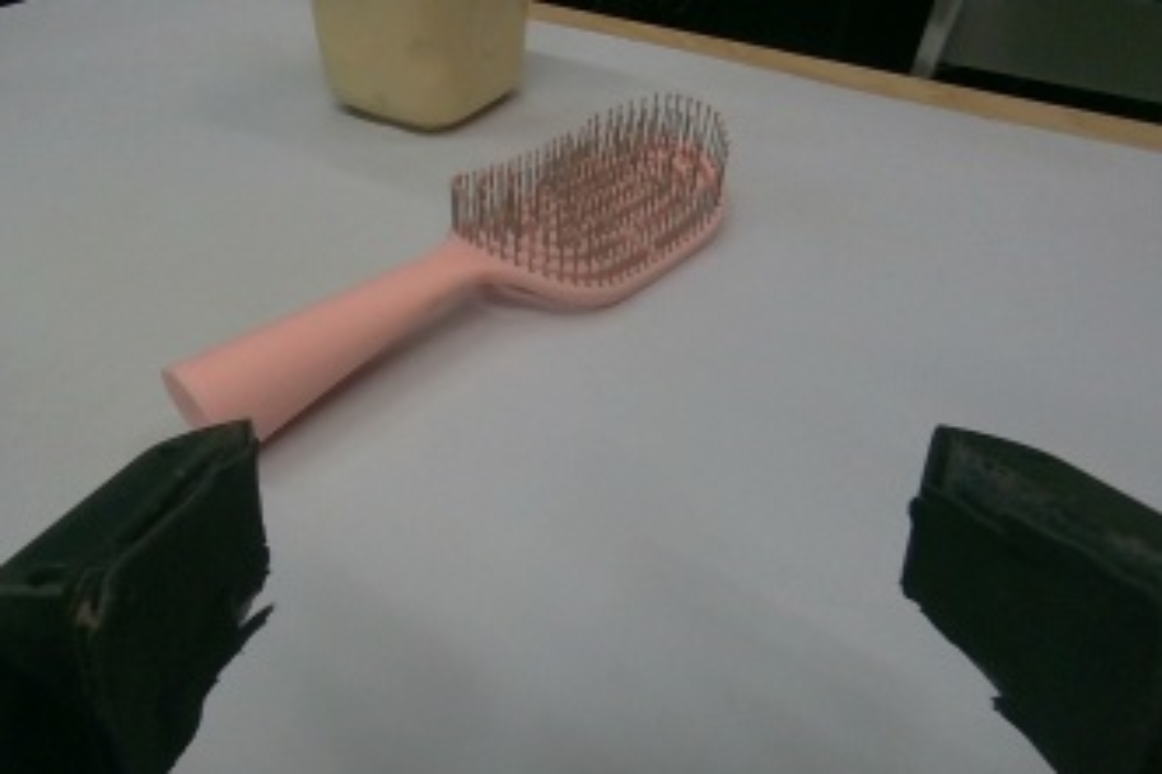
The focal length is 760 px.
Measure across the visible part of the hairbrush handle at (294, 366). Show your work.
True span ≈ 10.2 cm
Edges: (187, 416), (489, 276)
Apparent span = √((489 - 187)² + (416 - 276)²) = 333 px
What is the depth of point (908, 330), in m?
0.249
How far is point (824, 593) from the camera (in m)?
0.177
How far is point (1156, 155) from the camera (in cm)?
34.0
